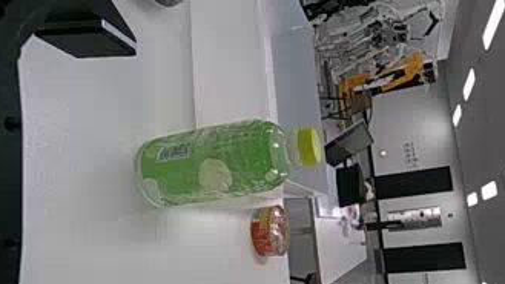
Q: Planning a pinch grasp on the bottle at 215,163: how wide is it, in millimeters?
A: About 59 mm, judging by the image.
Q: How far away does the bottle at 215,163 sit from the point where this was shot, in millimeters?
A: 258 mm.
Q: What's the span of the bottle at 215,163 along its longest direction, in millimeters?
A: It measures roughly 155 mm.
